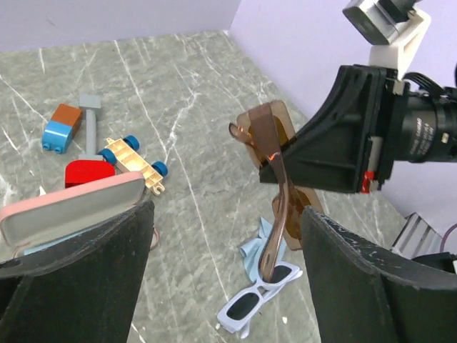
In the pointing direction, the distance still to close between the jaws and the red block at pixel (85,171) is 18.7 centimetres.
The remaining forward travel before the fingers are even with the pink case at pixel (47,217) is 10.0 centimetres.
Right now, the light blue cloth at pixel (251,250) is 35.0 centimetres from the gripper tips.
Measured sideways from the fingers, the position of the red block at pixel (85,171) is 20.9 centimetres left.
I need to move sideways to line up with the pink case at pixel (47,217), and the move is 21.5 centimetres left.
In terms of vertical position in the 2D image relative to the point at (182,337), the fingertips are further up.
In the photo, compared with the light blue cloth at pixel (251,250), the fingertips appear higher.
